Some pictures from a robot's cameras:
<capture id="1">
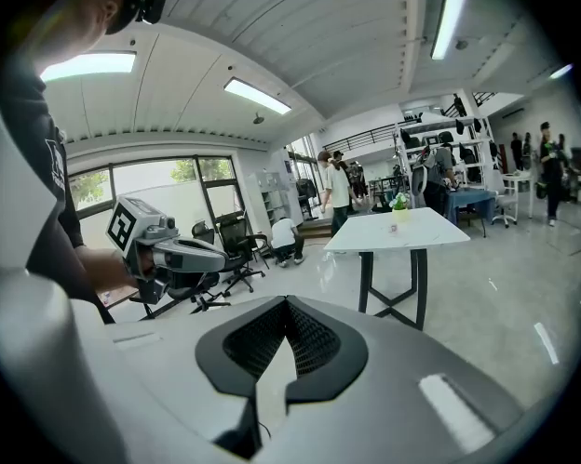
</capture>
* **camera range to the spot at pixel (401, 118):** 4681 mm
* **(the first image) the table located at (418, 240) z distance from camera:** 500 mm
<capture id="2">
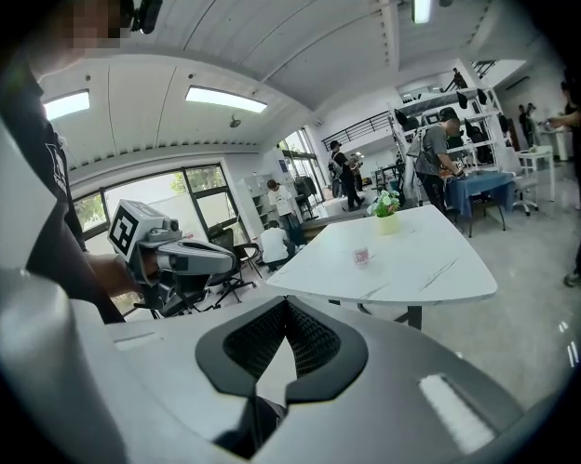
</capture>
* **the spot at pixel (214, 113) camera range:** 1713 mm
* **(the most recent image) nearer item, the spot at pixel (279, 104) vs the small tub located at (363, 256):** The small tub located at (363, 256)
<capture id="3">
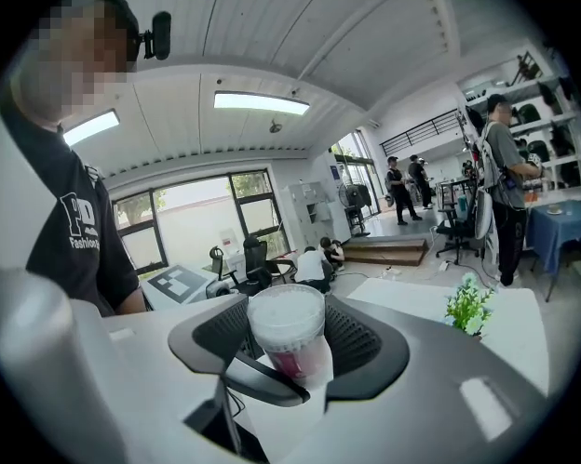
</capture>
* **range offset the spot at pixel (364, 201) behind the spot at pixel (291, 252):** 757 mm
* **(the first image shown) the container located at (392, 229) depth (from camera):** 615 mm
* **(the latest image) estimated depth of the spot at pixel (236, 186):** 2937 mm
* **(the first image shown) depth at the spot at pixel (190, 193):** 2403 mm
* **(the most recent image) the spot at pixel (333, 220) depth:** 3189 mm
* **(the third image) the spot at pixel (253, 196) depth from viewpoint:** 3094 mm
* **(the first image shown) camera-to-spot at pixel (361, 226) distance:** 936 mm
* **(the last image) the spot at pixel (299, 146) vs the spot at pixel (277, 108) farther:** The spot at pixel (299, 146)
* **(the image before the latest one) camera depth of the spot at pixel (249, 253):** 2317 mm
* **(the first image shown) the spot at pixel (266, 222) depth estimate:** 3235 mm
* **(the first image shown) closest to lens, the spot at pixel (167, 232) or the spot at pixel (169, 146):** The spot at pixel (167, 232)
